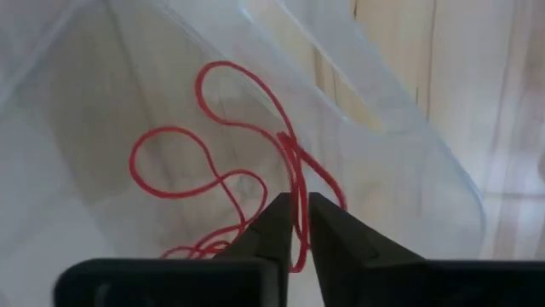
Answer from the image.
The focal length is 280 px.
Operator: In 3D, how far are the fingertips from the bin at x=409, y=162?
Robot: roughly 10.0 cm
